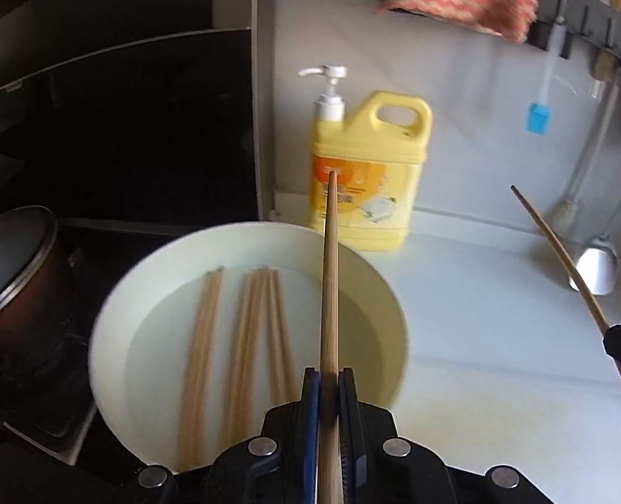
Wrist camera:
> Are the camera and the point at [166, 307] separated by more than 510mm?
No
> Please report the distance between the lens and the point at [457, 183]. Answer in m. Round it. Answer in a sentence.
Looking through the camera, the point at [457, 183] is about 0.49m away.
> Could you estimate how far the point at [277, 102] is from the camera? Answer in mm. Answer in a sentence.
The camera sees the point at [277, 102] at a depth of 462mm.
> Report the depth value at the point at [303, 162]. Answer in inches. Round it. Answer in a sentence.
The estimated depth of the point at [303, 162] from the camera is 20in.
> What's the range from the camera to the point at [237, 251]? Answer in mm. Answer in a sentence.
From the viewpoint of this photo, the point at [237, 251] is 413mm away.
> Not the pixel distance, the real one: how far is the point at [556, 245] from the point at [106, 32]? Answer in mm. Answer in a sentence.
The real-world distance between the point at [556, 245] and the point at [106, 32] is approximately 543mm.
